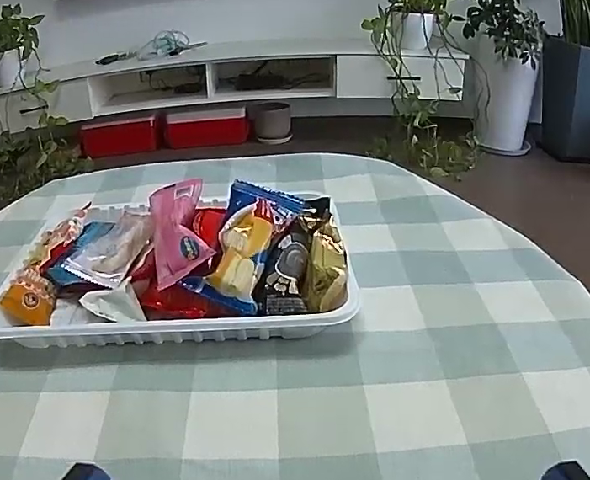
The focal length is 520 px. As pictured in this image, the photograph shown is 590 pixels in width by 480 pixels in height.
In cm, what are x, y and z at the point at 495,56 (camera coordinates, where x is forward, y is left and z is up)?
(191.6, -80.0, 78.1)

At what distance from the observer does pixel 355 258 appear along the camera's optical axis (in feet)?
1.445

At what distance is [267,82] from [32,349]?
1.972 metres

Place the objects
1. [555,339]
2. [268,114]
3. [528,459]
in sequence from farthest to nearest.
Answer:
[268,114], [555,339], [528,459]

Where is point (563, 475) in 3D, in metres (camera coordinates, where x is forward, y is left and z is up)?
(0.088, -0.056, -0.047)

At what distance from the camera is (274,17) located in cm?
216.3

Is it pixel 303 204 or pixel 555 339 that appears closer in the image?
pixel 555 339

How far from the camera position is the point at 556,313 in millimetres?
362

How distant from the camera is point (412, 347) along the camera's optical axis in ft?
1.103

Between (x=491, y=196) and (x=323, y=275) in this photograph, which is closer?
(x=323, y=275)

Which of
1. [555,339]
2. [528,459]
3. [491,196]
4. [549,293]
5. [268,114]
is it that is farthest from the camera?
[268,114]

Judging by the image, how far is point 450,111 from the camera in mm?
2179

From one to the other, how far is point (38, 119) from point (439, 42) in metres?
1.691

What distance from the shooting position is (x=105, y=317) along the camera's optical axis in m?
0.336

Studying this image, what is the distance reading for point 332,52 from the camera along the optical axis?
1931 mm

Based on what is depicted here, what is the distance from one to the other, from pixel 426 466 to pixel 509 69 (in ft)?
6.657

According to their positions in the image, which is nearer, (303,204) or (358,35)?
(303,204)

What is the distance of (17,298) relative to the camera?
1.195 ft

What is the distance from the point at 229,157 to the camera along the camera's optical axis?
211.3 cm

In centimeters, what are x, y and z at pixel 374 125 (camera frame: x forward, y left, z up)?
(232.0, -35.6, 53.5)

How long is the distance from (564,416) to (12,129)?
2.272 m

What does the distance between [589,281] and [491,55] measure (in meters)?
1.089

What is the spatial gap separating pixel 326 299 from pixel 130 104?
6.568ft
